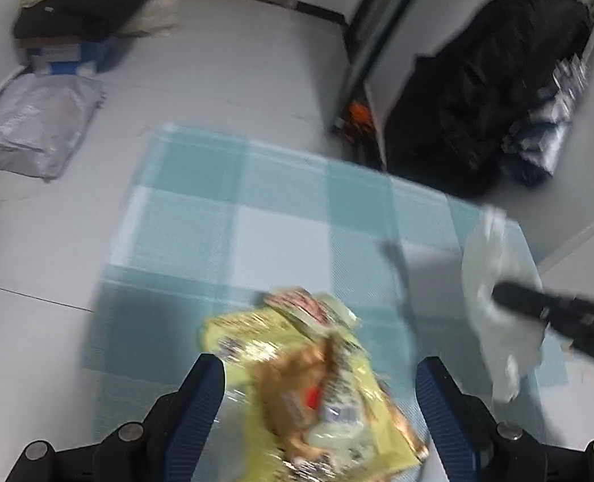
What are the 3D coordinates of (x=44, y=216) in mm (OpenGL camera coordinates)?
(-571, 71, -640)

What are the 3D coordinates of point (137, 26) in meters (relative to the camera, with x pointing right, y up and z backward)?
(-0.647, 0.881, -1.113)

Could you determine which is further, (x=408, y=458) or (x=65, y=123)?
(x=65, y=123)

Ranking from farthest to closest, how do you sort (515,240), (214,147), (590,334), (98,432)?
1. (515,240)
2. (214,147)
3. (98,432)
4. (590,334)

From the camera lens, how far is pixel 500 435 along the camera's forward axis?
2.52 inches

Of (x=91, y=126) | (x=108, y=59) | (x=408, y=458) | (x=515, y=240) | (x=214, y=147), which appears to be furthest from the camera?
(x=108, y=59)

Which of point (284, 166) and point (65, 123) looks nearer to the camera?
point (284, 166)

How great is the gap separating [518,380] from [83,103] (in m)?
1.026

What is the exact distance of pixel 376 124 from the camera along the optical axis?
110.3cm

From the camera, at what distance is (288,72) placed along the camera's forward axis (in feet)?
4.354

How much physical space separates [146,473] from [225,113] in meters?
1.091

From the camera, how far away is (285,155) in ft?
1.040

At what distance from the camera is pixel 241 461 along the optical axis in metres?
0.164

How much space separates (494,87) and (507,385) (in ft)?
1.327

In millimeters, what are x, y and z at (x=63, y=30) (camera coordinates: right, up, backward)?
(-667, 617, -694)

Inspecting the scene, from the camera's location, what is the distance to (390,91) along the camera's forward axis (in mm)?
1047

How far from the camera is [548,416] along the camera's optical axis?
24.0 cm

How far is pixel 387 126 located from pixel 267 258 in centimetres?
52.3

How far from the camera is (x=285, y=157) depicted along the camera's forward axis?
31.6 centimetres

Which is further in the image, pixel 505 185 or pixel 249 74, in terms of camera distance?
pixel 249 74

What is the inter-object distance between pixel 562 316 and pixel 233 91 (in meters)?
1.182

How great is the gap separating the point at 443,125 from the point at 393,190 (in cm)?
21.4

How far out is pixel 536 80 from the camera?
1.193 ft
